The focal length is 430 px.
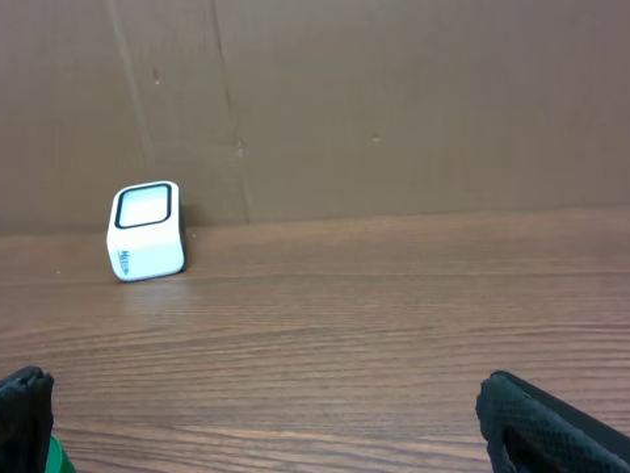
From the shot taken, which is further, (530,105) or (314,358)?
(530,105)

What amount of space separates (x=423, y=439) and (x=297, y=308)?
0.185 m

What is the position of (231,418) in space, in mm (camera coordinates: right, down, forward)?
(-64, 138, 318)

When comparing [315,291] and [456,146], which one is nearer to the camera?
[315,291]

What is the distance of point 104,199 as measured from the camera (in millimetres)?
663

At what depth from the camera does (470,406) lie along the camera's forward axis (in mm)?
315

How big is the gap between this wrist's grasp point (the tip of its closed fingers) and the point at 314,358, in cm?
28.7

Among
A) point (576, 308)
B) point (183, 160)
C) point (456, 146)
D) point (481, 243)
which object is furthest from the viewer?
point (183, 160)

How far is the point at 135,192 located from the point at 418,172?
0.387 m

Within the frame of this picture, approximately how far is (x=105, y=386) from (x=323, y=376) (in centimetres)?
19.0

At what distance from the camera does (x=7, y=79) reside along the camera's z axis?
593 millimetres

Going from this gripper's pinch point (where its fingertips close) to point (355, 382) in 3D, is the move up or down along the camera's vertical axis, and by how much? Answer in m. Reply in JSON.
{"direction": "down", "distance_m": 0.082}

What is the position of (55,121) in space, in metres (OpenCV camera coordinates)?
(-0.397, -0.176, 0.615)

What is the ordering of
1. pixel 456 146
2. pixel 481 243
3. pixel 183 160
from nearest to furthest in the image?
pixel 481 243 → pixel 456 146 → pixel 183 160

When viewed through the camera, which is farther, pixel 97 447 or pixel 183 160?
pixel 183 160

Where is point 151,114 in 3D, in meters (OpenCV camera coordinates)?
(-0.237, -0.176, 0.595)

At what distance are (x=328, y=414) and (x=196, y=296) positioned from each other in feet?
0.741

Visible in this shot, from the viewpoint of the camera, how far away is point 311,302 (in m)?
0.448

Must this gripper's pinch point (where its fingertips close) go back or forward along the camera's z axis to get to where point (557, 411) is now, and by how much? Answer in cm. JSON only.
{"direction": "back", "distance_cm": 1.8}

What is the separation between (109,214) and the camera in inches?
26.58

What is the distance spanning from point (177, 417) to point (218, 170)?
0.386 metres

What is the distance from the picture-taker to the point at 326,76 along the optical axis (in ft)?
1.815

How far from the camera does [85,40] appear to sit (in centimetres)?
55.7

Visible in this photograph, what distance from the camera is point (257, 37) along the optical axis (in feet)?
1.767

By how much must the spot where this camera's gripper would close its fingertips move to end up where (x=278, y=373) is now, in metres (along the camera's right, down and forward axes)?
(-0.022, 0.081, 0.262)

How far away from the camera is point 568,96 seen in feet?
1.774

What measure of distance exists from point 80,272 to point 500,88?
596 millimetres
